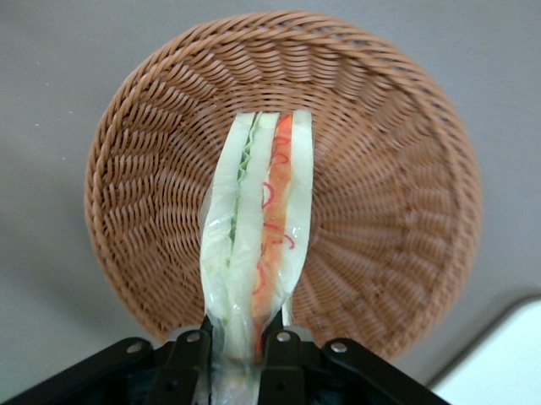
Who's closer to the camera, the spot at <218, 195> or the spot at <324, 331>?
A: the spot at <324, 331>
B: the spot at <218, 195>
B: the spot at <218, 195>
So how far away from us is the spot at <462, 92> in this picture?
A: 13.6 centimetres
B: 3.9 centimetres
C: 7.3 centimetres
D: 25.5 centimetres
D: 25.5 centimetres
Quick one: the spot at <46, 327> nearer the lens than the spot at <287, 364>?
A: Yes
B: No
B: No
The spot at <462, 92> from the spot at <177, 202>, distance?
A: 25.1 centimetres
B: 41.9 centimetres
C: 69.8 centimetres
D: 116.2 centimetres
A: 25.1 centimetres
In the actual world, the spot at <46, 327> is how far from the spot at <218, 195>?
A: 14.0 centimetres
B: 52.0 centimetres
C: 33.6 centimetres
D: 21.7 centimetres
C: 33.6 centimetres
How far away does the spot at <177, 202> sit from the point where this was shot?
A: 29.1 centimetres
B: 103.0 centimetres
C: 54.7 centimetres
A: 29.1 centimetres
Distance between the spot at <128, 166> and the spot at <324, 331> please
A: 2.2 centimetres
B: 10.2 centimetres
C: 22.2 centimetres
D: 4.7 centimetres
C: 22.2 centimetres
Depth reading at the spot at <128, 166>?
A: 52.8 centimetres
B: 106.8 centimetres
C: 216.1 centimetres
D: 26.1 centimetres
D: 26.1 centimetres
